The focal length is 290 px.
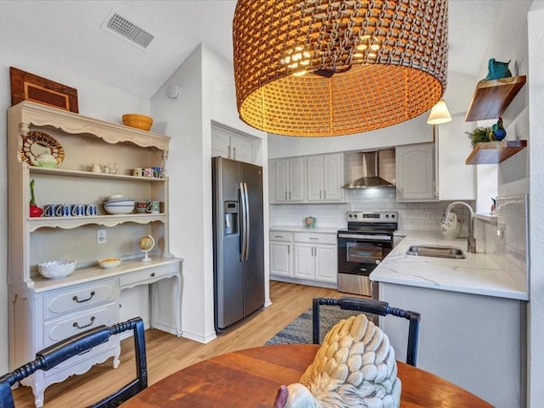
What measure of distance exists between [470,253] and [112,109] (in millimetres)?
3554

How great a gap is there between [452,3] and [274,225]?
13.0 feet

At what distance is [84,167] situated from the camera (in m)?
2.63

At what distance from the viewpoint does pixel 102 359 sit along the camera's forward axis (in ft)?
7.40

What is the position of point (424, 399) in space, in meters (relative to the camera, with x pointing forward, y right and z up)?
(0.85, 0.45, -0.58)

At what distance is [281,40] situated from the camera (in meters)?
0.62

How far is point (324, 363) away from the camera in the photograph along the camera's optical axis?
69cm

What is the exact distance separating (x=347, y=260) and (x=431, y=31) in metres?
3.84

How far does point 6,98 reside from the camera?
2.18 meters

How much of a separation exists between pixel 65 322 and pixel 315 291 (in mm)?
3095

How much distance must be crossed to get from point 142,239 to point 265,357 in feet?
6.92

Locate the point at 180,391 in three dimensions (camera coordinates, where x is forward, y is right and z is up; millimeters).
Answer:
(926, -291, -595)

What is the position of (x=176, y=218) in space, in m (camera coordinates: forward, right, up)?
(2.99, -0.98, -0.15)

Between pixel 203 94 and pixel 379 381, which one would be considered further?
pixel 203 94

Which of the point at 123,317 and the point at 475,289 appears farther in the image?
the point at 123,317

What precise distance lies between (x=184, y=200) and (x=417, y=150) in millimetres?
3105

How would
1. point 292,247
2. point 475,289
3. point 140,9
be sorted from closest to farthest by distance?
point 475,289
point 140,9
point 292,247

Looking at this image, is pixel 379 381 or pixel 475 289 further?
pixel 475 289

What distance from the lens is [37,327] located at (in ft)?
6.41

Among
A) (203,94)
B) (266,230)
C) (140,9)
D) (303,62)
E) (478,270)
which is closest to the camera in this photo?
(303,62)

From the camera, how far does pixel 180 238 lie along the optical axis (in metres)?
2.96

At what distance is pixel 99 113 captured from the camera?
109 inches

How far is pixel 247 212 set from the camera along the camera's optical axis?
3.17 m
